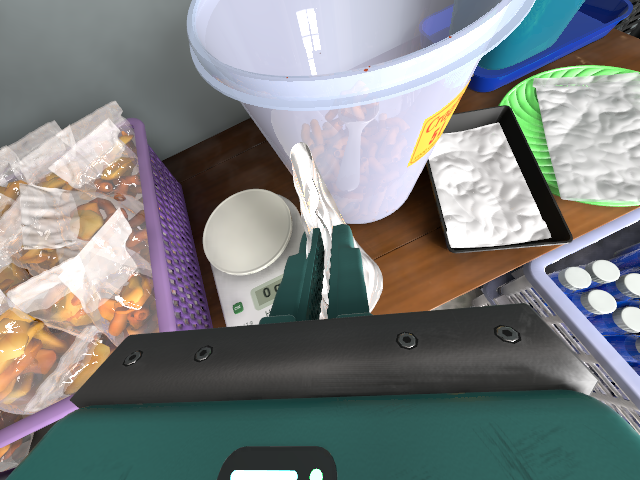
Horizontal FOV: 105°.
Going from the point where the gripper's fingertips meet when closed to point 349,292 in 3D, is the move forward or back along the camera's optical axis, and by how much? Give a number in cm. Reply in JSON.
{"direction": "back", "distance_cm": 6.1}

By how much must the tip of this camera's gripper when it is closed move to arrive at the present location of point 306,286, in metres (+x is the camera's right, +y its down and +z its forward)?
(-0.011, 0.019, -0.052)

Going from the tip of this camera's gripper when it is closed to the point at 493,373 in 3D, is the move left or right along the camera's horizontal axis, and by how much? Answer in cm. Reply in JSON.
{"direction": "right", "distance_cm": 2.7}

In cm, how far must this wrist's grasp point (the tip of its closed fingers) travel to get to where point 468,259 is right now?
22.3

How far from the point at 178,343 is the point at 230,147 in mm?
440

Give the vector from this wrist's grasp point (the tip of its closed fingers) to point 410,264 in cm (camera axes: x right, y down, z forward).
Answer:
(10.6, 3.0, 15.1)

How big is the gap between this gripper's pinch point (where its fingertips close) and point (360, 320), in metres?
0.09

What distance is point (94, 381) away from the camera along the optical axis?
0.06m

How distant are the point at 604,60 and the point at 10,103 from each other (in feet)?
2.73

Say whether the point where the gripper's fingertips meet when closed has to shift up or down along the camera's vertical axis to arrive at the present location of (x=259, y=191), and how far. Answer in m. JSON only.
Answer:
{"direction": "up", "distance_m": 0.068}

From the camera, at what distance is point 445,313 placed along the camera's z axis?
0.198ft

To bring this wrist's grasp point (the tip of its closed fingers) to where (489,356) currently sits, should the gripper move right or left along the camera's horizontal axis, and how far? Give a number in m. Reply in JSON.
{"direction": "right", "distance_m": 0.028}

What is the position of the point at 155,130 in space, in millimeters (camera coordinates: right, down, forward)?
(-279, -186, 418)

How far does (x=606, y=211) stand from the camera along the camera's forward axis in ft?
0.94

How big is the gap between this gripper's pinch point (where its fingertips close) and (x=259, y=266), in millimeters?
171

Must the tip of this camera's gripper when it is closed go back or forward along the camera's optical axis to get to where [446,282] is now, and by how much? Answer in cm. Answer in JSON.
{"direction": "forward", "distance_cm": 13.5}

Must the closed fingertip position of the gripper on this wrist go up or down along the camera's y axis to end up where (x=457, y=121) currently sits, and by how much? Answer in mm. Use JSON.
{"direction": "up", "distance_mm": 162}

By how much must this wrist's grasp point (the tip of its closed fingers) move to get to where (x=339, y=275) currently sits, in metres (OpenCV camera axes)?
(0.003, 0.014, -0.051)

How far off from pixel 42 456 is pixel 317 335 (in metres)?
0.06

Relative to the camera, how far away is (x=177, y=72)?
1.195 ft
